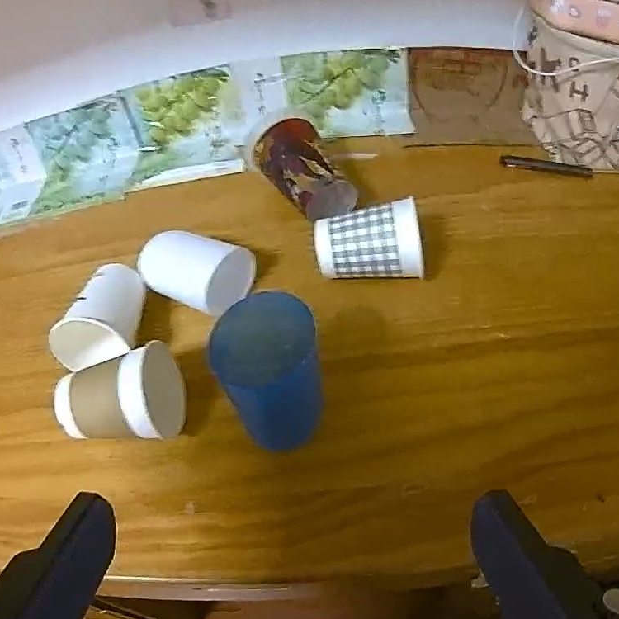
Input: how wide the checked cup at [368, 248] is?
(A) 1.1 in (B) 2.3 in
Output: (B) 2.3 in
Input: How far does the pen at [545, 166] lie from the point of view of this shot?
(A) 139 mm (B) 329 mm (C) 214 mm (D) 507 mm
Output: (D) 507 mm
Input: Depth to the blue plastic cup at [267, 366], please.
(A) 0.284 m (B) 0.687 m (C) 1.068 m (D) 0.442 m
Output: (A) 0.284 m
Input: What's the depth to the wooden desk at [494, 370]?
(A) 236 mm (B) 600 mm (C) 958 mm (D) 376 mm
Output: (D) 376 mm
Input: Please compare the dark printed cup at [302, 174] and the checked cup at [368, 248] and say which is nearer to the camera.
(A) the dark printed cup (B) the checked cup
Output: (B) the checked cup
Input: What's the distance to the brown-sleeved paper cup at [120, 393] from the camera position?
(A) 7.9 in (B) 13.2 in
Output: (B) 13.2 in
